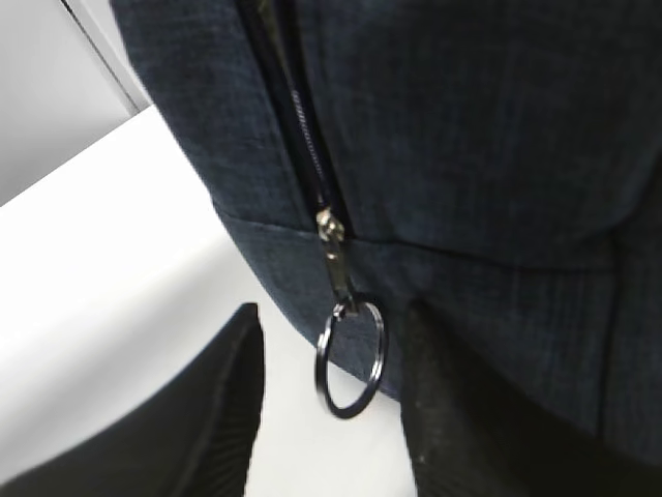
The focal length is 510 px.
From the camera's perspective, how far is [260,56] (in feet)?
0.295

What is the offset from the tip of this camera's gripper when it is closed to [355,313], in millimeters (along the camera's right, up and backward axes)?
(7, 4, -9)

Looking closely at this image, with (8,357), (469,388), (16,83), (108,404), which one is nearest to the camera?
(469,388)

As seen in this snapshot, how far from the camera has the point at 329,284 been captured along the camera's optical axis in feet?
0.440

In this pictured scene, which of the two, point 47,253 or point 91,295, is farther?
point 47,253

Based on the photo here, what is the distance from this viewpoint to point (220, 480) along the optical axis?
0.260 ft

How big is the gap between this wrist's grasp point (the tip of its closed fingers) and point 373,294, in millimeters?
16

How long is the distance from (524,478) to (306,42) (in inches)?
2.42

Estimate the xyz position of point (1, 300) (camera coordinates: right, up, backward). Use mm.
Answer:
(-253, -54, -390)

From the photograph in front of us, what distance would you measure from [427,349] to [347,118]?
4.5 cm

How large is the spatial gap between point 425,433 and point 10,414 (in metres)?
0.269

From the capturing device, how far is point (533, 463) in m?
0.061

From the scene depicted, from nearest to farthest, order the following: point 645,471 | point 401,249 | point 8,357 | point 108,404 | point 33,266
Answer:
point 645,471 < point 401,249 < point 108,404 < point 8,357 < point 33,266

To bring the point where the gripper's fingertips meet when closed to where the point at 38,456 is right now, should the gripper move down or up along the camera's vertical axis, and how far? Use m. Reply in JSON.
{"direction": "down", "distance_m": 0.081}

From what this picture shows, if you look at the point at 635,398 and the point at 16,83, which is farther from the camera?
the point at 16,83

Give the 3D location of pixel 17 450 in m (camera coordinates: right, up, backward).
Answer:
(-0.155, -0.108, -0.250)

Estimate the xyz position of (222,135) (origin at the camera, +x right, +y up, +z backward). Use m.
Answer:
(-0.024, 0.021, -0.110)

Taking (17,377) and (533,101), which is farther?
(17,377)

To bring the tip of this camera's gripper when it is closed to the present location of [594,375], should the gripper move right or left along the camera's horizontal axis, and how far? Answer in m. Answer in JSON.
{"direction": "right", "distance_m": 0.052}

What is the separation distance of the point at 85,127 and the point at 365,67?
2.098 ft

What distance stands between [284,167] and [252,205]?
0.067ft

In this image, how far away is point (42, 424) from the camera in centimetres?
25.7

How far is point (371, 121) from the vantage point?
0.075 meters

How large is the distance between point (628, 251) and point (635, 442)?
0.055 meters

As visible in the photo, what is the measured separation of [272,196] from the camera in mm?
118

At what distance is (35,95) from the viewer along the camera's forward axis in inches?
22.78

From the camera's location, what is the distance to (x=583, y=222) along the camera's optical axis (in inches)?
2.86
